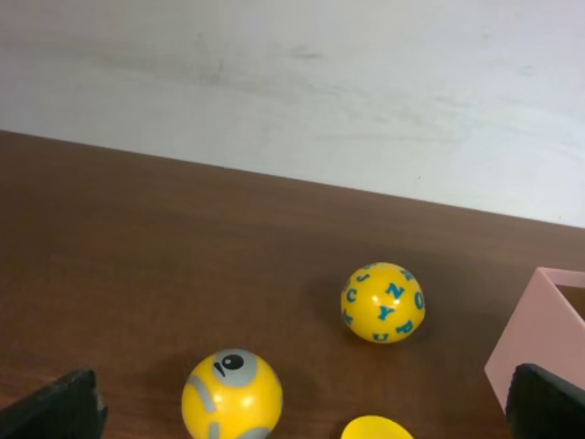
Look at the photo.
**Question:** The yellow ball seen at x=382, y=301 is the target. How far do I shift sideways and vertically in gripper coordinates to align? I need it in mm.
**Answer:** You'd move 54 mm to the right and 110 mm down.

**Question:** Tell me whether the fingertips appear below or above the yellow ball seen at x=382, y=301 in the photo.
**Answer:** The fingertips appear below the yellow ball seen at x=382, y=301 in the photo.

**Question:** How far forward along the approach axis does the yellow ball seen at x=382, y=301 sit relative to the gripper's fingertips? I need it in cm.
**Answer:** Approx. 19.5 cm.

